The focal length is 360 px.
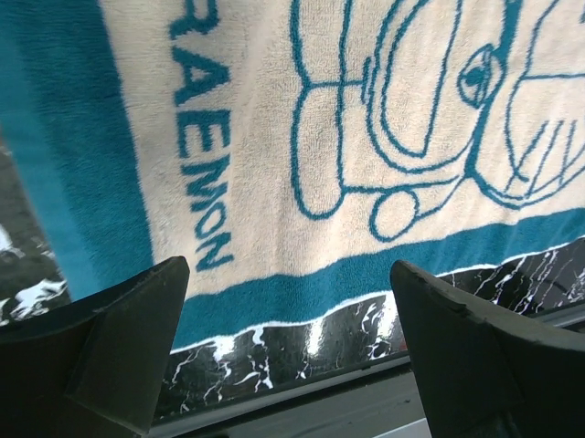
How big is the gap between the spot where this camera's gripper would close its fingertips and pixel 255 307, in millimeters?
130

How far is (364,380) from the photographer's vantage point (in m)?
0.389

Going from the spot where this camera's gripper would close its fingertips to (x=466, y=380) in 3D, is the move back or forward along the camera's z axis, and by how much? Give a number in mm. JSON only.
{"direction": "back", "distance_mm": 62}

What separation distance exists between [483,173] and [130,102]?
25.9 cm

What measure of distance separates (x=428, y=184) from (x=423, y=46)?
0.099 m

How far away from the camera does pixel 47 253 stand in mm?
193

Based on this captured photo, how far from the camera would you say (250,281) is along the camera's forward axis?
253mm

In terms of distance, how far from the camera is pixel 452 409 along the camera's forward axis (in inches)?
3.73

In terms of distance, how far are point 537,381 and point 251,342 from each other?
0.251 m

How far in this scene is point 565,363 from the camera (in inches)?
2.20

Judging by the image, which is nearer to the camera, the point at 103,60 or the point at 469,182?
the point at 103,60

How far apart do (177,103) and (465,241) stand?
270 mm

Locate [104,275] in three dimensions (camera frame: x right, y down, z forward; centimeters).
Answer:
(-11.3, 3.2, 21.1)

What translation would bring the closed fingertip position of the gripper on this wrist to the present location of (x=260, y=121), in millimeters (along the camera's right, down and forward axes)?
(-17, -75, 47)

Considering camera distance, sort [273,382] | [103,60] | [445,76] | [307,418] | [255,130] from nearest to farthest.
[103,60] → [255,130] → [445,76] → [273,382] → [307,418]

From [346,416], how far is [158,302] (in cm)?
37.2

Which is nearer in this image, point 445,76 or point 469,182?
point 445,76

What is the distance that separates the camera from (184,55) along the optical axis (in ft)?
0.545

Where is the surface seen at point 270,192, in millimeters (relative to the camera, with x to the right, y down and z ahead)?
(-15, -18, 222)

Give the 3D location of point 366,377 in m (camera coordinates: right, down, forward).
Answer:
(0.080, 0.171, 0.390)

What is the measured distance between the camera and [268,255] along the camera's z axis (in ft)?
0.808

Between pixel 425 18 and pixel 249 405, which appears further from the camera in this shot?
pixel 249 405

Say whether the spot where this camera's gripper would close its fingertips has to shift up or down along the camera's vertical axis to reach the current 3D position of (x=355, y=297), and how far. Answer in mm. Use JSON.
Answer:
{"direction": "down", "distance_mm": 45}

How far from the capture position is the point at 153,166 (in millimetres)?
188

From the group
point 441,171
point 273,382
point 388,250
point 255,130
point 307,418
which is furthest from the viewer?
point 307,418

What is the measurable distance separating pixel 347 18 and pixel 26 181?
18.0cm

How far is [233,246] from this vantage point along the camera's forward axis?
0.233m
